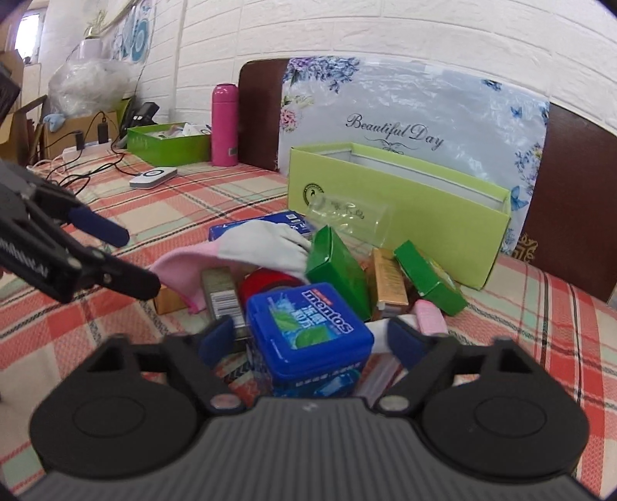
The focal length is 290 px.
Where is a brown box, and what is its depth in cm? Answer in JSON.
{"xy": [386, 282], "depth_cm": 22.1}
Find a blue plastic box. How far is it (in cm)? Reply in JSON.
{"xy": [309, 345], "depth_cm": 12.5}
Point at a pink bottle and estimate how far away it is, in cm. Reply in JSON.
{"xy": [223, 138], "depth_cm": 59.9}
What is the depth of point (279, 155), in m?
0.587
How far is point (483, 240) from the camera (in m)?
0.245
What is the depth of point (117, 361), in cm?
6.9
